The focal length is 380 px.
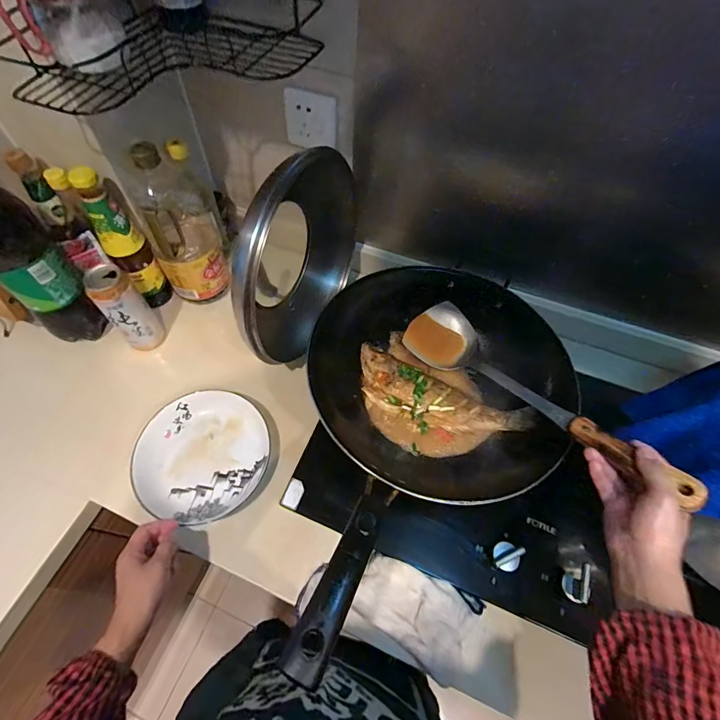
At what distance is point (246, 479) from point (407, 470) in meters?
0.245

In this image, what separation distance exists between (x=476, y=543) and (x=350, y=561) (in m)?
0.266

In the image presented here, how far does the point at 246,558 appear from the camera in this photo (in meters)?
0.529

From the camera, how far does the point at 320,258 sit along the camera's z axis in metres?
0.693

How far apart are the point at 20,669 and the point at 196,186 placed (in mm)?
803

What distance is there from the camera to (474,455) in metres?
0.535

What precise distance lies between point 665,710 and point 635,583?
8.4 centimetres

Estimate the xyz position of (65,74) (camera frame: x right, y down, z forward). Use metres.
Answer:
(-0.337, -0.325, 0.416)

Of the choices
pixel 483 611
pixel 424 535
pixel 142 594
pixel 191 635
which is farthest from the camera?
pixel 191 635

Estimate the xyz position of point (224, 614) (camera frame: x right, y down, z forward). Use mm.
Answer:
(-414, 772, 1165)

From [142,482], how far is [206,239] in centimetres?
42.9

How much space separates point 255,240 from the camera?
43.6 cm

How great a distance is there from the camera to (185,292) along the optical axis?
0.709 meters

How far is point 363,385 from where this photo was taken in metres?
0.577

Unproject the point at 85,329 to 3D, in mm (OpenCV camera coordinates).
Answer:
(-504, -55, 679)

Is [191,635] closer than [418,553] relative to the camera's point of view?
No

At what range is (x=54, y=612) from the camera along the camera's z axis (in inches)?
23.09

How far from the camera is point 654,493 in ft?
1.221

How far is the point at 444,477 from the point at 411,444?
0.059 metres

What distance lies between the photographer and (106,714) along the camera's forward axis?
1.171ft

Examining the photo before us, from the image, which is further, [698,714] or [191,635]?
[191,635]

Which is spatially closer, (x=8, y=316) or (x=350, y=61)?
(x=350, y=61)

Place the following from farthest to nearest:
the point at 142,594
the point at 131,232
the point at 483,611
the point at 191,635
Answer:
1. the point at 191,635
2. the point at 131,232
3. the point at 483,611
4. the point at 142,594
